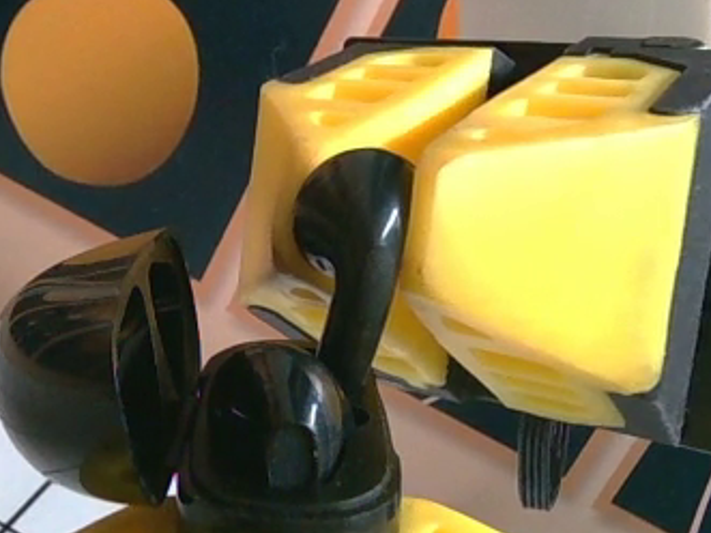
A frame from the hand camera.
Ranking the surface at column 417, row 132 and the surface at column 439, row 29 by depth, the farther comes out as the surface at column 439, row 29.
The surface at column 48, row 228 appears at a camera distance of 72.9 centimeters.
In this image, the depth of the surface at column 477, row 499 is roughly 75.1 centimeters.
